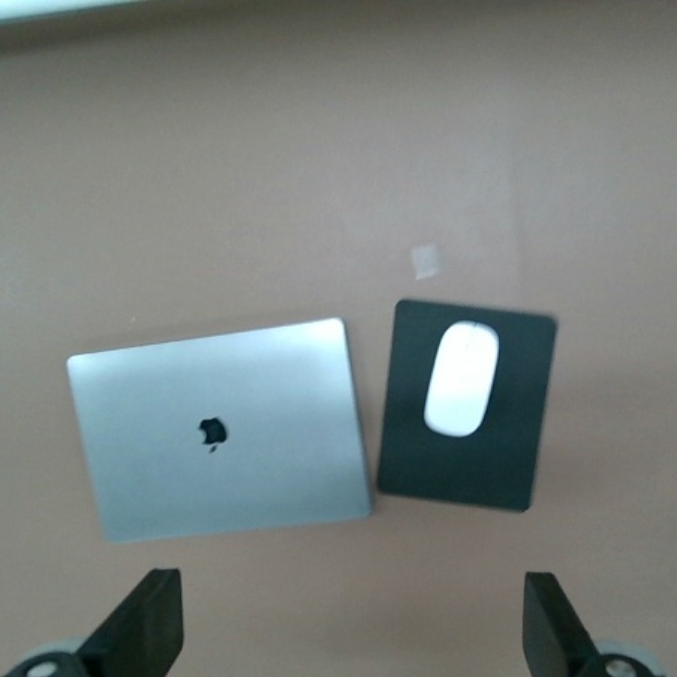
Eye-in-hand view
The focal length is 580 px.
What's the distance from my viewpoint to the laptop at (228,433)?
60 centimetres.
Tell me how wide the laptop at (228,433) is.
21 centimetres.
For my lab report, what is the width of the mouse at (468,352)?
6 centimetres.
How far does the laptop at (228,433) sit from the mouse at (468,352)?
26 centimetres.
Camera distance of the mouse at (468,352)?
58 centimetres.
